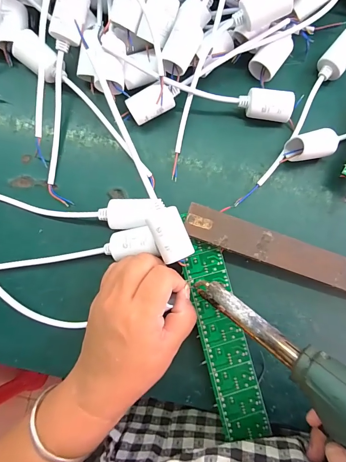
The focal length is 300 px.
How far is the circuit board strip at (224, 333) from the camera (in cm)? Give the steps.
Opposite edges: (197, 240), (250, 439)
Actual span: about 18.5 cm
Apparent span = sqrt((250 - 197)^2 + (439 - 240)^2) = 206 px
Distance = focal length * actual span / apparent span = 300 * 18.5 / 206 = 26.9 cm
